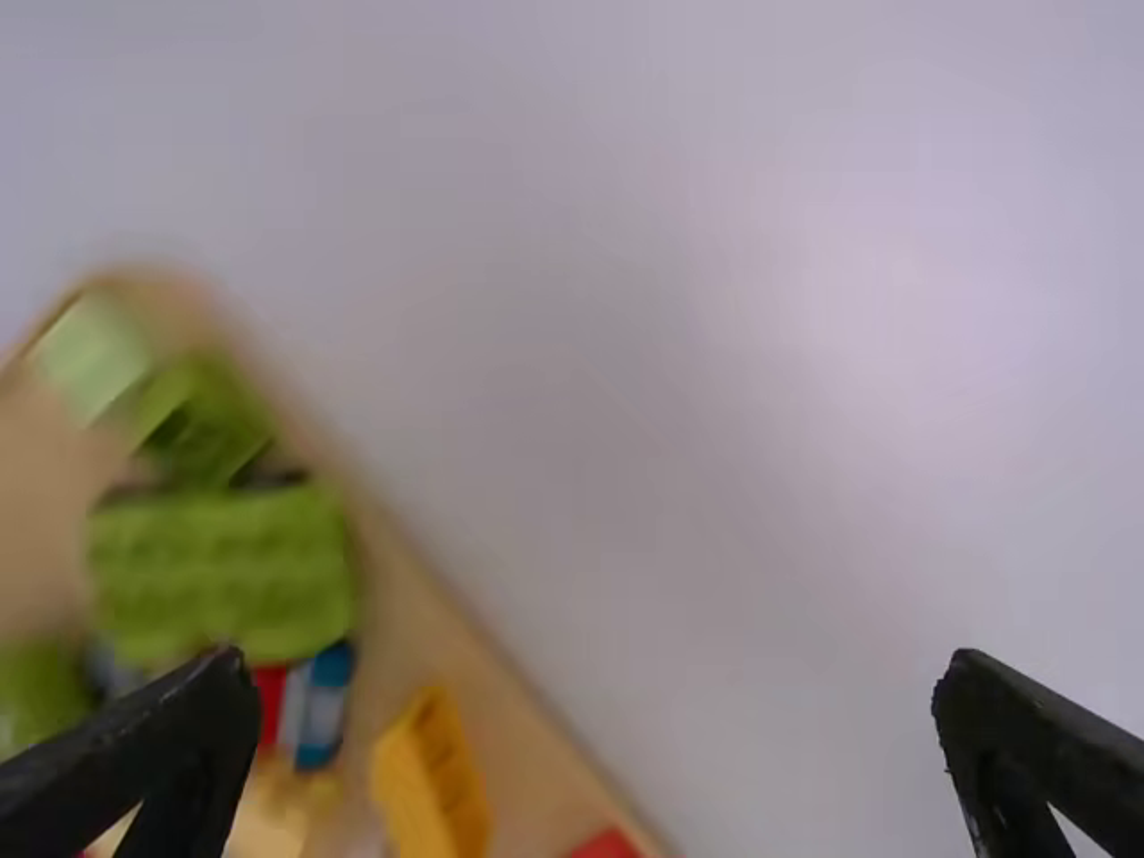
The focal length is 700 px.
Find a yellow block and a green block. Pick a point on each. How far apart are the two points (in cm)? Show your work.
Yellow block: pixel (429, 778), depth ≈ 22.8 cm
Green block: pixel (224, 569), depth ≈ 22.7 cm
Offset across the image ≈ 9.6 cm
Depth offset = 22.8 - 22.7 = 0.1 cm
Straight-line distance = √(offset across the image² + depth offset²) = √(9.6² + 0.1²) = 9.6 cm
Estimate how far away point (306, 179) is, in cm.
23.3
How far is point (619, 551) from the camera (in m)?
0.24
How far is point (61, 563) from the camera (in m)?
0.27
